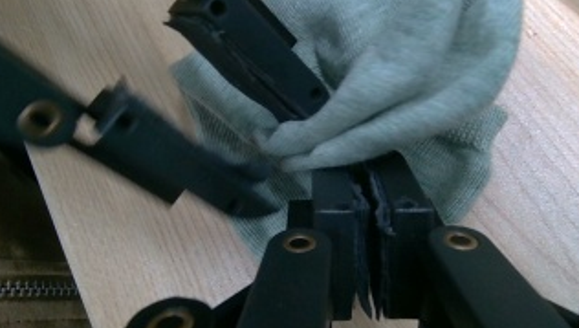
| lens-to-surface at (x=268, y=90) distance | 3.3 in. |
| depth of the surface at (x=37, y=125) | 2.9 in. |
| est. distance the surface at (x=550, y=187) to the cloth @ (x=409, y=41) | 2.6 in. |
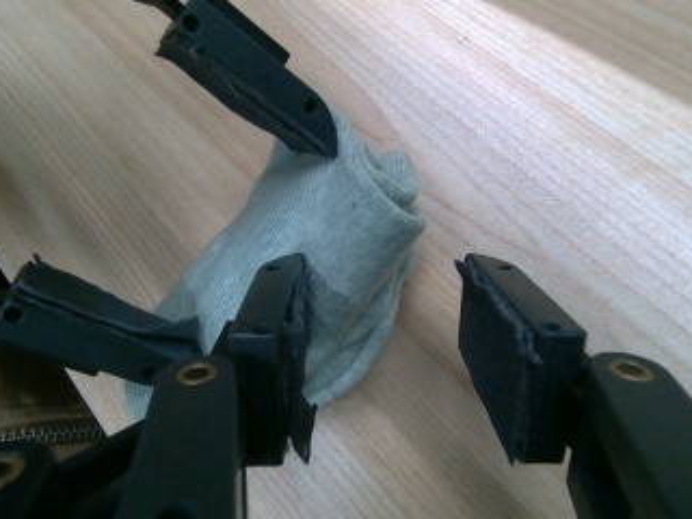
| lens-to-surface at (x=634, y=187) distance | 4.7 in. |
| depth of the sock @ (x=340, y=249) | 3.6 in. |
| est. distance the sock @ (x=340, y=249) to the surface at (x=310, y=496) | 2.6 in. |
